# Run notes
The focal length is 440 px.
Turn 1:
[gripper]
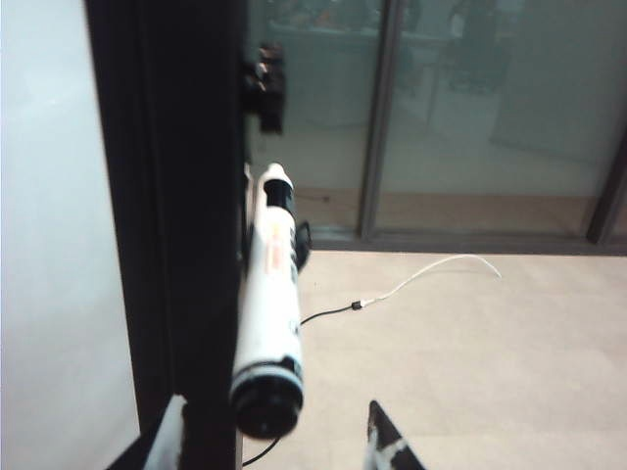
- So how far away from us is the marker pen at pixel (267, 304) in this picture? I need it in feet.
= 0.4
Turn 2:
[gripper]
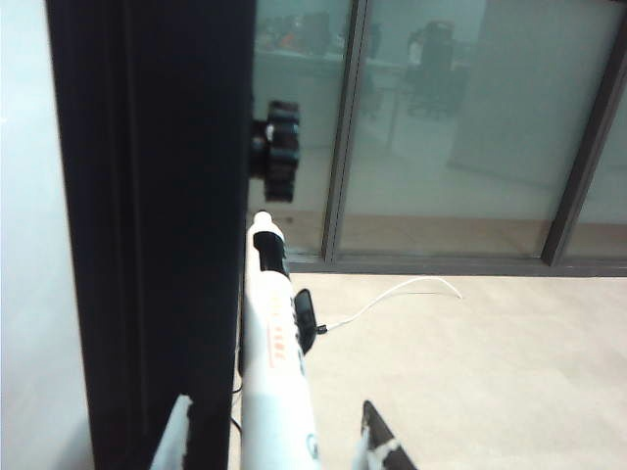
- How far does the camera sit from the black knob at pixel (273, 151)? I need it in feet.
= 0.3
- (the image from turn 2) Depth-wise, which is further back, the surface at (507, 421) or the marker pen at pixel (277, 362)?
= surface at (507, 421)
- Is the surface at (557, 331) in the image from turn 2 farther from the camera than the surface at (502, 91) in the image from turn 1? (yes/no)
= yes
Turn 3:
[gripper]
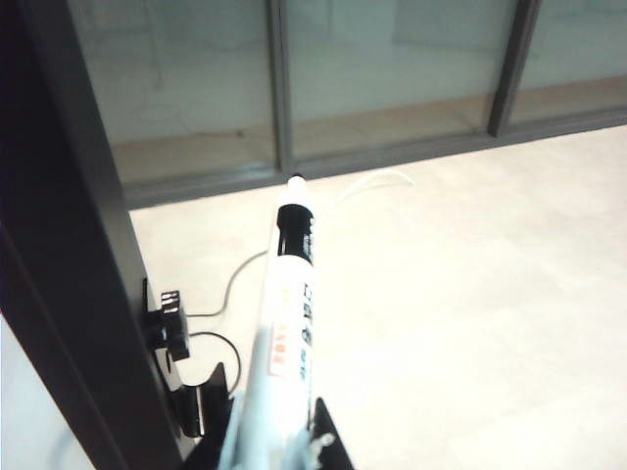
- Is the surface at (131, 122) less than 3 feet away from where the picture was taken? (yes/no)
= no
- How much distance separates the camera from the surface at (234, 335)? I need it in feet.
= 4.3
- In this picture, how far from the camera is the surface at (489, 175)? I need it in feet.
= 6.6
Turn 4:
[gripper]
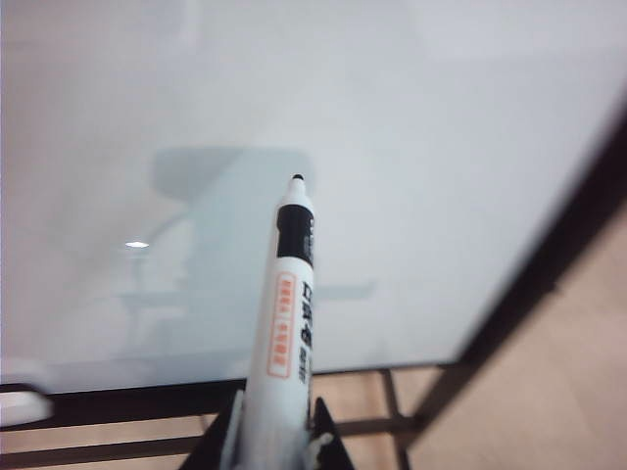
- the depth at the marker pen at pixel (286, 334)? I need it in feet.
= 0.4
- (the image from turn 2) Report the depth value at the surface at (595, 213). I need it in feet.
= 6.1
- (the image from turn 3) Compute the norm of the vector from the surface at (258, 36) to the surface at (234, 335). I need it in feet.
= 3.1
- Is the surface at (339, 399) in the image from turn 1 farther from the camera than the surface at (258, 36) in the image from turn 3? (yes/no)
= no
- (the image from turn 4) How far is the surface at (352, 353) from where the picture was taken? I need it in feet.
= 1.6
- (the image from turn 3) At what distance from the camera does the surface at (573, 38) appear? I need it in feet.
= 6.1
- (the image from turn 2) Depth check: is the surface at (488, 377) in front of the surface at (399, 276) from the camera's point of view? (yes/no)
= yes
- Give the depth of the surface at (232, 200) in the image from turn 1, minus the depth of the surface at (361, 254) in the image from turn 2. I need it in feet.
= -5.4
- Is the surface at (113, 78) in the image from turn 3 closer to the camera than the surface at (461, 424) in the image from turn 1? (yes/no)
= no
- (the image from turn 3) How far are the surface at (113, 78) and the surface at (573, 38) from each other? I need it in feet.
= 5.8
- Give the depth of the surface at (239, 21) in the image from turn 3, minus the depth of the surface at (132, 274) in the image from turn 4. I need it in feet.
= 3.5
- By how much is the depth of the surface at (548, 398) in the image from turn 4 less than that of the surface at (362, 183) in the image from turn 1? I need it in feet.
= 1.5
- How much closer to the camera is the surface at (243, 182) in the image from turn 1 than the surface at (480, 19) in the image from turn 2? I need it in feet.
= 4.3
